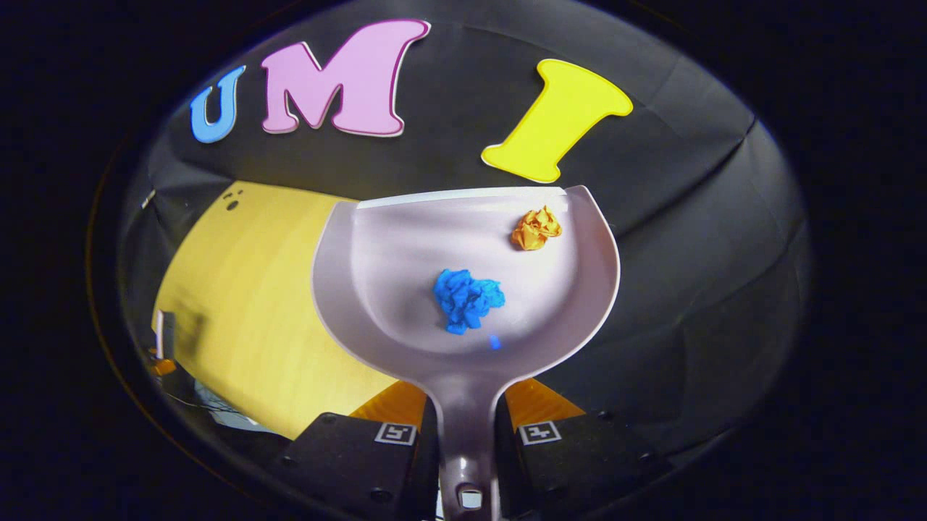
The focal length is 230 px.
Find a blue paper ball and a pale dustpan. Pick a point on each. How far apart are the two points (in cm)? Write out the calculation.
Blue paper ball: pixel (467, 298), depth ~ 14.7 cm
Pale dustpan: pixel (390, 253), depth ~ 16.5 cm
Gap in the image plane ~ 6.6 cm
Depth gap = 16.5 - 14.7 = 1.8 cm
Straight-line distance = sqrt(gap in the image plane**2 + depth gap**2) = sqrt(6.6**2 + 1.8**2) = 6.8 cm
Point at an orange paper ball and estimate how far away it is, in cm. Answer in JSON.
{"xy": [536, 229], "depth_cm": 15.8}
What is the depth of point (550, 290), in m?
0.152
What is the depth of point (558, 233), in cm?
15.8
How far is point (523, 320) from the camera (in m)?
0.147
